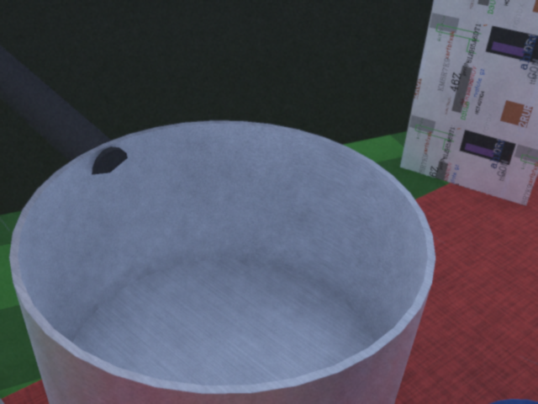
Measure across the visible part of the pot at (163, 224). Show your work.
True size ≈ 16.9 cm
Opposite edges: (16, 224), (428, 224)
Size in the image = 428 - 16 = 412 px
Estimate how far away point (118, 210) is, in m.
0.333
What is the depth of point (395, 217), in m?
0.300
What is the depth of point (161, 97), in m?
0.791
